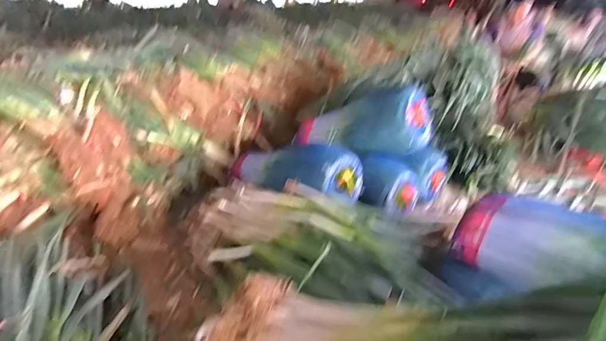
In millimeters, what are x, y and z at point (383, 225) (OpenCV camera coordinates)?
(307, 210, 1465)

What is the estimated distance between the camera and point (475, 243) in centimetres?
108.5

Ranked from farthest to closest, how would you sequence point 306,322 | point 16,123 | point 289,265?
point 16,123, point 289,265, point 306,322

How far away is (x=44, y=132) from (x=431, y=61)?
6.285 feet

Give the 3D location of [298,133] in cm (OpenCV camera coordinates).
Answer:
(-2.3, -19.2, 201.5)

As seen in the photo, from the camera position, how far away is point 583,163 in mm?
2210

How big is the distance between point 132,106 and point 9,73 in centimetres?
55.5

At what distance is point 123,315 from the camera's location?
3.485 ft

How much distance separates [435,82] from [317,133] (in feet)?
2.512

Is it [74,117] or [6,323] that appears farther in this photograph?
[74,117]

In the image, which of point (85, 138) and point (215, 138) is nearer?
point (85, 138)

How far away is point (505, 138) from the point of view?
6.689 feet

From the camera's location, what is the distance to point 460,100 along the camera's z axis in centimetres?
203.3

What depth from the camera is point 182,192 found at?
180.7cm

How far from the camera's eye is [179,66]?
230.3cm

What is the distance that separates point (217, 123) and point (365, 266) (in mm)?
1294

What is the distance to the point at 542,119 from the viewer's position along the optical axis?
234.9 centimetres

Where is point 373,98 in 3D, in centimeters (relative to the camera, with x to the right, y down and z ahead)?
(31.9, -32.1, 172.5)

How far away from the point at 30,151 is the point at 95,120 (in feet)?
0.888

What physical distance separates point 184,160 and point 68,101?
0.554m

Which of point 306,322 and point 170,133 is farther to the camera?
point 170,133

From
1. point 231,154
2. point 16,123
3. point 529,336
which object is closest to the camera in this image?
point 529,336

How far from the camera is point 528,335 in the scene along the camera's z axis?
50.2cm
